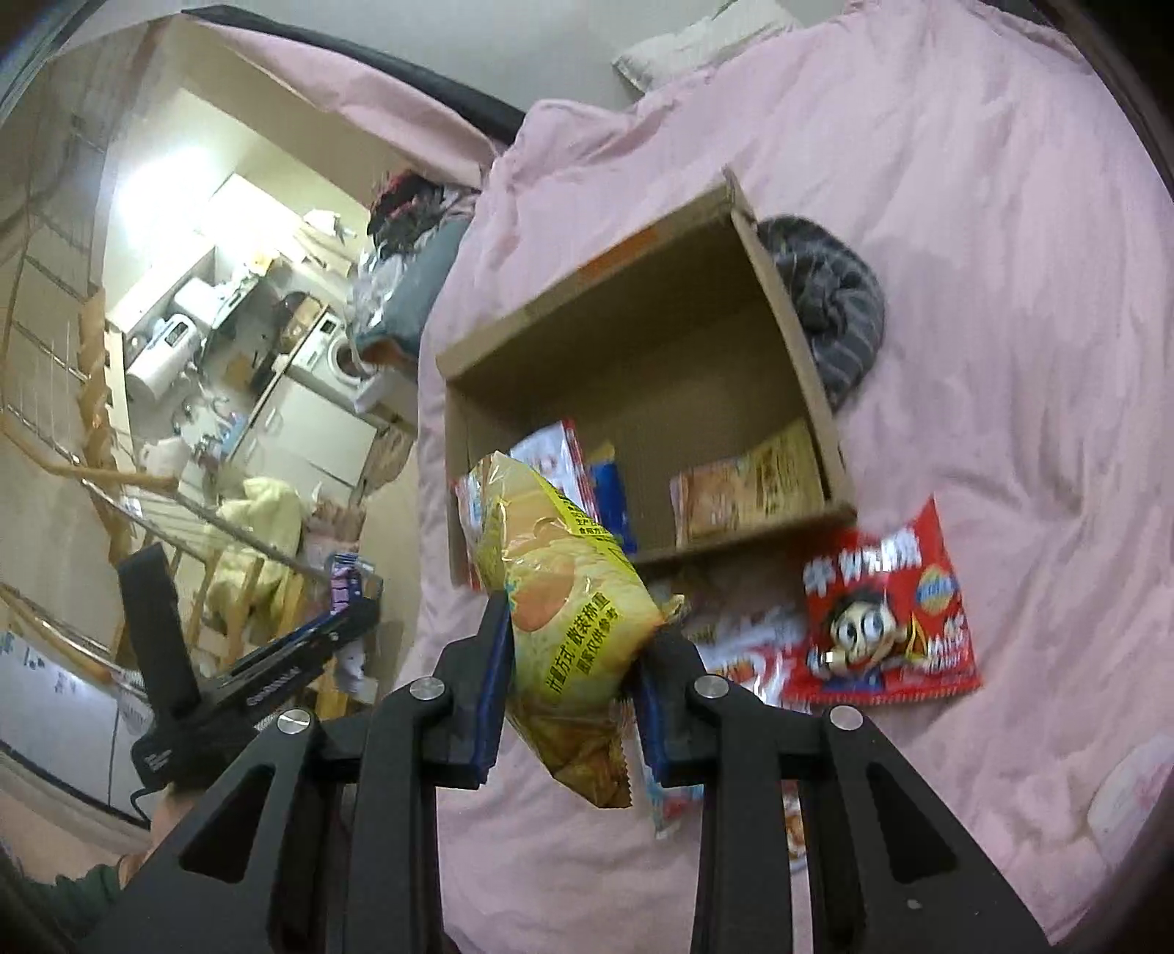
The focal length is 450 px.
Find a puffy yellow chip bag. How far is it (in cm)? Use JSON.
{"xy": [585, 614], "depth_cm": 9.1}
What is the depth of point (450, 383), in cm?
38.1
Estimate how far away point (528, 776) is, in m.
0.291
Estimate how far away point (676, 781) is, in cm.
6.4
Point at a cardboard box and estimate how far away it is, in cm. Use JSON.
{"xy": [670, 349], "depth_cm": 34.9}
